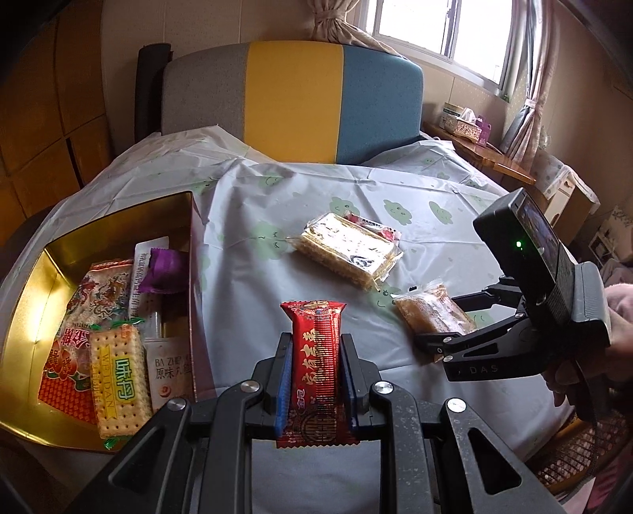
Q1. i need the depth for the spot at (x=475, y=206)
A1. 0.433 m

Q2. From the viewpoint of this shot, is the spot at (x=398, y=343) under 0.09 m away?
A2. no

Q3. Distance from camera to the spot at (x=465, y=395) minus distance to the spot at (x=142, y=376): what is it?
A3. 0.032 m

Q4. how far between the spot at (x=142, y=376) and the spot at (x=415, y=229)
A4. 0.376 m

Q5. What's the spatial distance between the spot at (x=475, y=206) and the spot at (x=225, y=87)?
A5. 0.935 m

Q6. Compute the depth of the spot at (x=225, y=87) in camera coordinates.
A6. 0.681 m

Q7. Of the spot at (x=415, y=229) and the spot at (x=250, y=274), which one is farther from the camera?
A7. the spot at (x=415, y=229)

